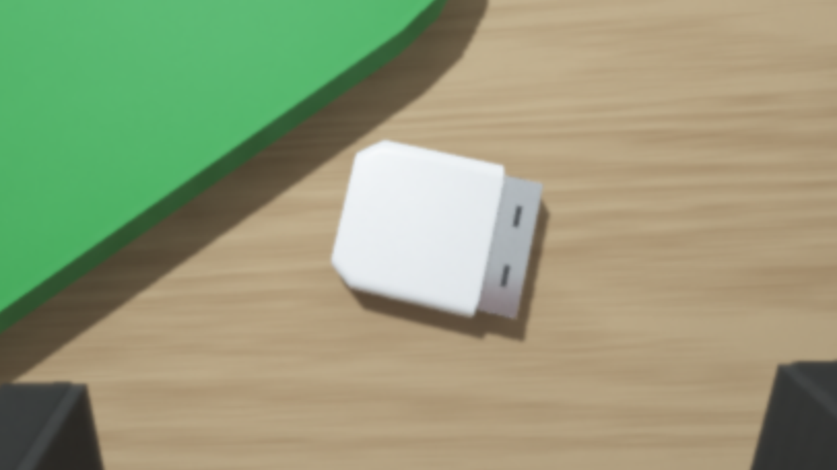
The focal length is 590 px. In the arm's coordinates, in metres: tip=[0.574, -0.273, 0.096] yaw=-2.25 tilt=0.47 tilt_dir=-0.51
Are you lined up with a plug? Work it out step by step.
Plug: pixel (436, 229)
Where the gripper would land: (417, 359)
Offset right in the picture ≈ 0.005 m
Offset up in the picture ≈ 0.031 m
Picture right, in the arm's axes = (cos(yaw), sin(yaw)) = (cos(-2.25), sin(-2.25)) = (-0.628, -0.778)
Picture up, in the arm's axes = (-sin(yaw), cos(yaw)) = (0.778, -0.628)
Move = offset right * picture right + offset up * picture up = 0.005 * (-0.628, -0.778) + 0.031 * (0.778, -0.628) = (0.021, -0.023) m
Target = tip + move = (0.574, -0.273) + (0.021, -0.023) = (0.595, -0.296) m
Length of the move = sqrt(0.021^2 + (-0.023)^2) = 0.031 m
Lined up (within 0.02 m)? 0.031 >= 0.02, so no
